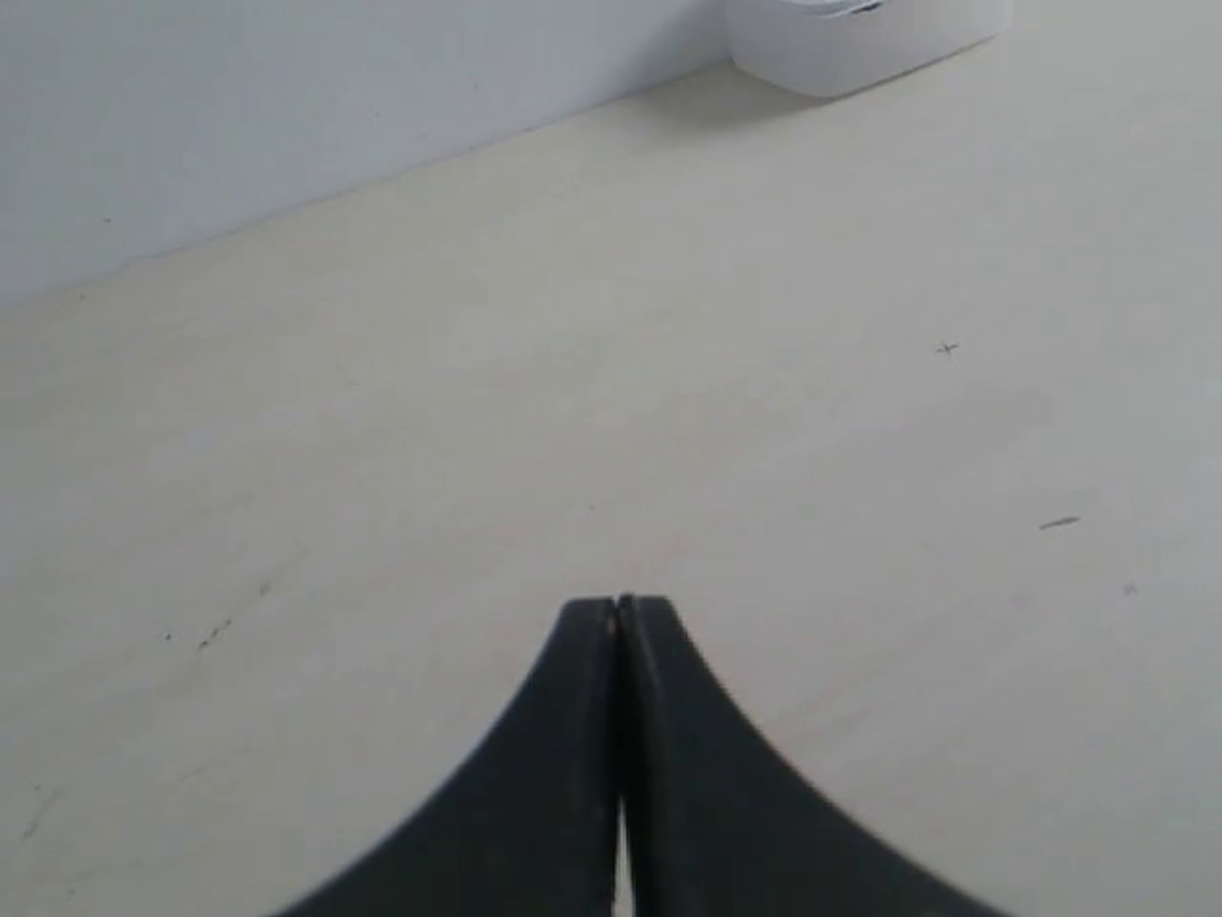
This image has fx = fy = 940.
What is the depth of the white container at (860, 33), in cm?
65.4
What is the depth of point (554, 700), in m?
0.089
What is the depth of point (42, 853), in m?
0.293
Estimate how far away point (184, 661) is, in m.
0.344
